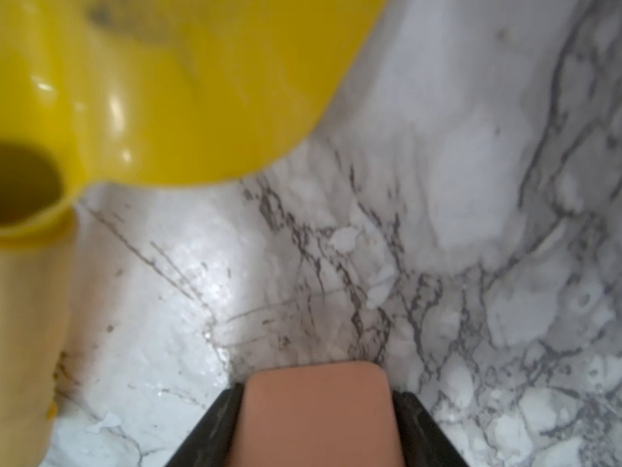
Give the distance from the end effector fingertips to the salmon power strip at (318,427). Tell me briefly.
About 0.6 inches from the salmon power strip at (318,427).
